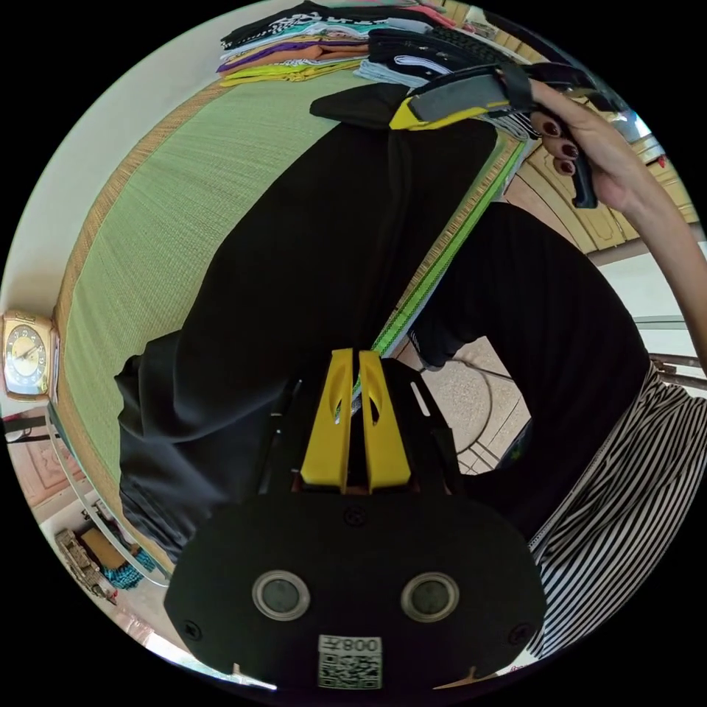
measured depth of point x=216, y=220 (cm) = 18.5
straight-line distance point x=228, y=221 to point x=454, y=521 (cm) = 31.4
point x=176, y=298 → point x=242, y=211 length (cm) = 13.4
depth separation point x=454, y=521 to point x=227, y=213 (cm) = 14.2
camera-to-point x=242, y=211 distance (cm) = 18.7
